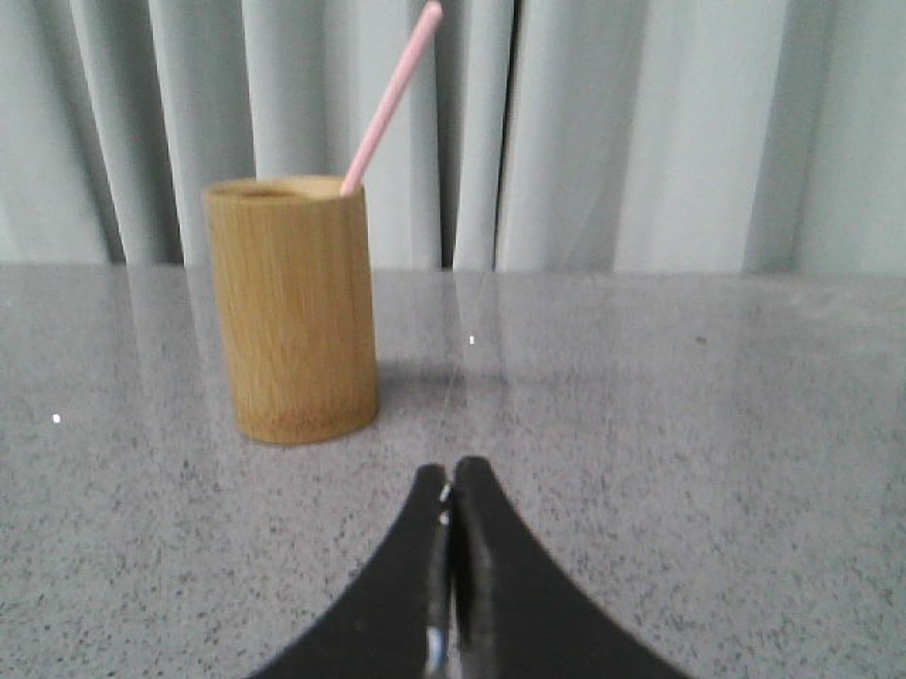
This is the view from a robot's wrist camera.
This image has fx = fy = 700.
Along the camera's viewing axis, the cup at (290, 262) is 0.322 meters out.
In the photo, the cup at (290, 262) is found to the left of the gripper.
